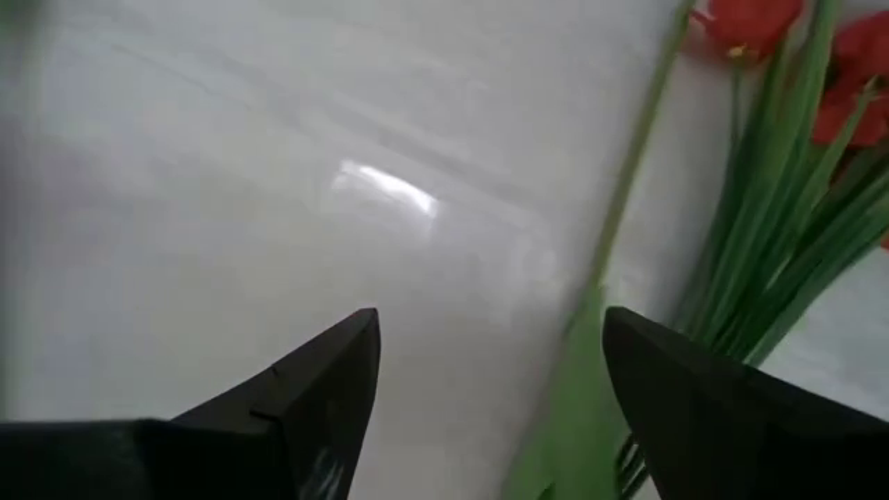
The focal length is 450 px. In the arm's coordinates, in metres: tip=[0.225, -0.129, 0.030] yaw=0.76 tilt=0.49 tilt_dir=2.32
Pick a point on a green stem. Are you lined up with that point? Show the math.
Green stem: pixel (610, 232)
Going straight down, the gripper lands at: (483, 324)
Gap right in the image ≈ 0.040 m
Gap up in the image ≈ 0.029 m
Image right, in the arm's axes = (cos(yaw), sin(yaw)) = (cos(0.76), sin(0.76)) = (0.725, 0.689)
Image up, in the arm's axes = (-sin(yaw), cos(yaw)) = (-0.689, 0.725)
Move = gap right * image right + gap up * image up = 0.040 * (0.725, 0.689) + 0.029 * (-0.689, 0.725) = (0.009, 0.049) m
New position = tip + move = (0.225, -0.129) + (0.009, 0.049) = (0.234, -0.080) m
Distance to move = sqrt(0.009^2 + 0.049^2) = 0.050 m
Lined up (within 0.02 m)? 0.050 >= 0.02, so no
